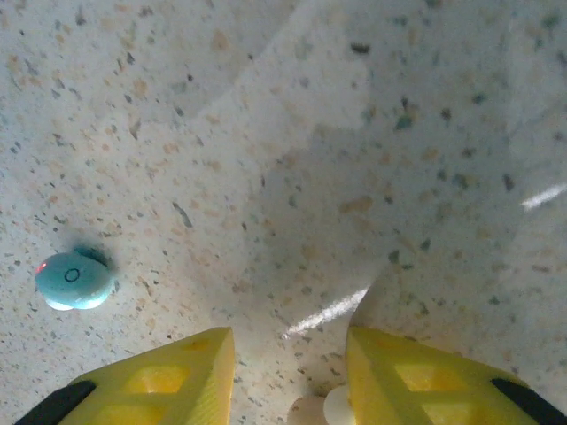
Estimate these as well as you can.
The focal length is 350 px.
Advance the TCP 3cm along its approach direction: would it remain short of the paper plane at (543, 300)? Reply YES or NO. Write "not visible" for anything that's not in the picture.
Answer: not visible
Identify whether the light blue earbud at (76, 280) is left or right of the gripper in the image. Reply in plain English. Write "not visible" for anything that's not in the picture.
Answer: Left for the light blue earbud at (76, 280).
